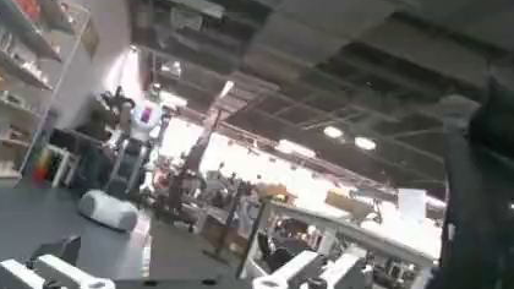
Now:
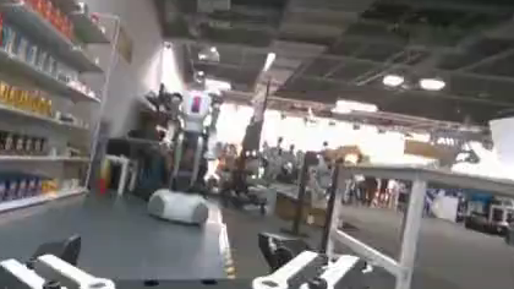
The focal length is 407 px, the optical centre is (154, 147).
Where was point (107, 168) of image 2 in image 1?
[46, 157]
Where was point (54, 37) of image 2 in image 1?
[17, 15]
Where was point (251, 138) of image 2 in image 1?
[194, 158]
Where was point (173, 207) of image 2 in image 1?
[103, 210]
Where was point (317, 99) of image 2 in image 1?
[263, 134]
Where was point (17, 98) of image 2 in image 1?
out of view
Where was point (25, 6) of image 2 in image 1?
out of view
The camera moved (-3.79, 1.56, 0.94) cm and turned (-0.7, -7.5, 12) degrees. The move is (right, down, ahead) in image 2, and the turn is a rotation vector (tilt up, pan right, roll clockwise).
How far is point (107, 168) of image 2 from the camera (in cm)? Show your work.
Match in image 1: (46, 157)
Lens distortion: small
With the camera's turn undone = (46, 157) rotated by (0.7, 7.5, -12) degrees = (105, 168)
Parallax in x = 105 - 107 = -2 px, too small to triangulate
Depth ~ 541.4 cm
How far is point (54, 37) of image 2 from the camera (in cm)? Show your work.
Match in image 1: (17, 15)
Lens distortion: small
With the camera's turn undone = (17, 15) rotated by (0.7, 7.5, -12) degrees = (50, 40)
Parallax in x = 50 - 54 = -4 px, too small to triangulate
Depth ~ 301.7 cm
